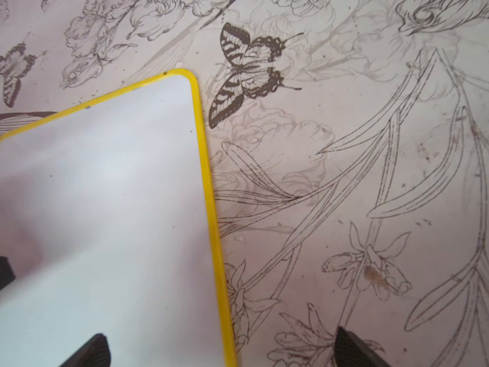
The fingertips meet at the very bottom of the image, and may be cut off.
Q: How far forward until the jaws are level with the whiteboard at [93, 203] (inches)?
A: 4.1 in in the pointing direction.
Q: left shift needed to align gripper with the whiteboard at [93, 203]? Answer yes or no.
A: yes
